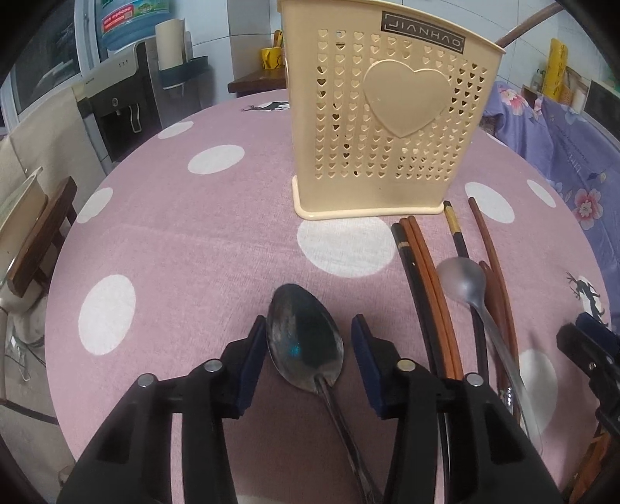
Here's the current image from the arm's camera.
From where the camera is, is the surface at (381, 309) the more distant one compared to the large dark metal spoon? Yes or no?
Answer: Yes.
Does this frame include the smaller grey metal spoon? Yes or no?
Answer: Yes.
From where this photo was taken, how far away is the surface at (316, 320) in cm? Number only.
Answer: 11.2
Where in the image do you see the cream plastic utensil holder, and how far from the camera (in cm)?
Answer: (388, 127), 12.0cm
